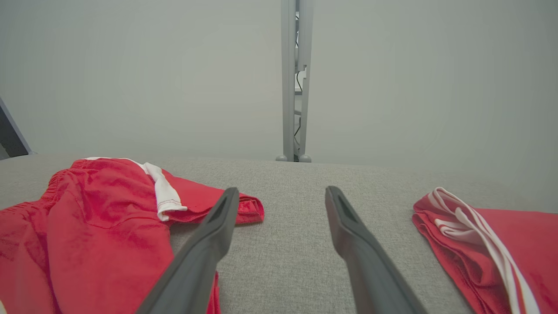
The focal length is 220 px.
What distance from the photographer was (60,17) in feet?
1.79

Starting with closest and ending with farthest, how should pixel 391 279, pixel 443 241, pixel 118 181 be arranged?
pixel 391 279 < pixel 443 241 < pixel 118 181

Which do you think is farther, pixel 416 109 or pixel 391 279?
pixel 416 109

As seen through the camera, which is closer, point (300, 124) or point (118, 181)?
point (118, 181)

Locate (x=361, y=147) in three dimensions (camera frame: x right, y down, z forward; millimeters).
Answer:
(253, -83, 652)

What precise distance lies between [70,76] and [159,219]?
2.457ft

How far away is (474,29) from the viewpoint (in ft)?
1.52

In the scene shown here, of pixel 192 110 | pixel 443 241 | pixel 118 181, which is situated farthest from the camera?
pixel 192 110

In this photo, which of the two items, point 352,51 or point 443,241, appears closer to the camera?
point 443,241

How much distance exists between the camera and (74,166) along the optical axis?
0.990 feet

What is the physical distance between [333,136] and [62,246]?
615 mm

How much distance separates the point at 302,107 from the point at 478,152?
0.52 m

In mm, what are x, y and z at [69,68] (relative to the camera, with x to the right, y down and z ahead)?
(-621, -318, 612)

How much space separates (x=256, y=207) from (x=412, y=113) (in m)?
0.56

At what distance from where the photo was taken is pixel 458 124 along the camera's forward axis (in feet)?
1.88

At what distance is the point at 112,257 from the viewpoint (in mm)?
170

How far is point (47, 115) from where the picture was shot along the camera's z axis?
692 mm

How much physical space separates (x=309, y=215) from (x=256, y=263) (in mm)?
85

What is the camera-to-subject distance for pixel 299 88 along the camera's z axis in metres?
0.60

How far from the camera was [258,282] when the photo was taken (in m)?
0.17

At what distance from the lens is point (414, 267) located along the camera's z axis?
0.608 feet

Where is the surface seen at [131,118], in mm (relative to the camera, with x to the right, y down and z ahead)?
(-465, -178, 675)

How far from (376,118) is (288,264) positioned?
0.55m
